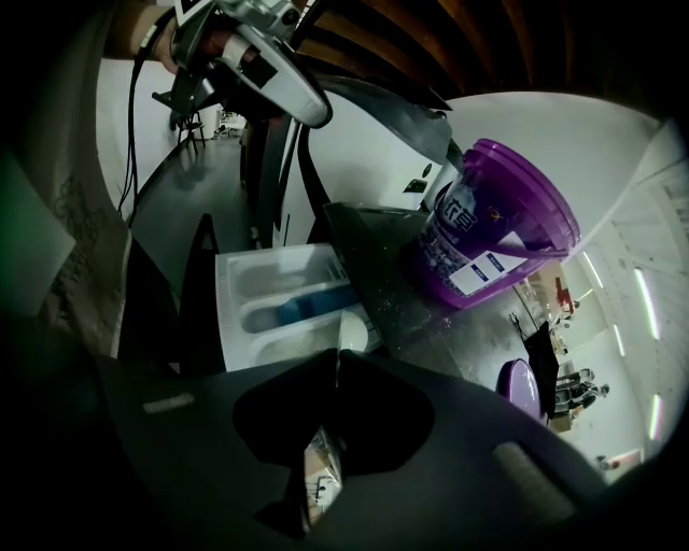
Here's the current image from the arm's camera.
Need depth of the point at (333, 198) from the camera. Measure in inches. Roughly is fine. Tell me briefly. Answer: Estimated at 18 inches.
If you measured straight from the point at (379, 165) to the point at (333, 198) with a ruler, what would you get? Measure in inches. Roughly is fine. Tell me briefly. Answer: Around 6 inches.
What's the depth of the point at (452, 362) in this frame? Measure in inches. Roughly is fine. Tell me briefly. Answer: It's 5 inches away.
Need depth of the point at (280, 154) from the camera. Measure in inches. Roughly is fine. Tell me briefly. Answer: About 20 inches.
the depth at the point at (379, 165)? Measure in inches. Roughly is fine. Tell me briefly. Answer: It's 14 inches away.
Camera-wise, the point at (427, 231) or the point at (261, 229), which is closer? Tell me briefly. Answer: The point at (427, 231) is nearer.
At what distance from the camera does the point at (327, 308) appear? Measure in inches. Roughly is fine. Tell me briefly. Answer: Approximately 7 inches.
